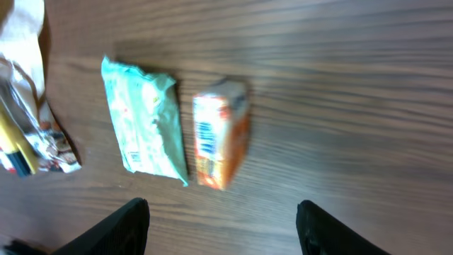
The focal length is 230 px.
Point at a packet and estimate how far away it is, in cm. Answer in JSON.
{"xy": [142, 102], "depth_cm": 19.5}
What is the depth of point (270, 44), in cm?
17.7
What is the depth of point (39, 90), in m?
0.277
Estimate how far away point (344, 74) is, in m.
0.166
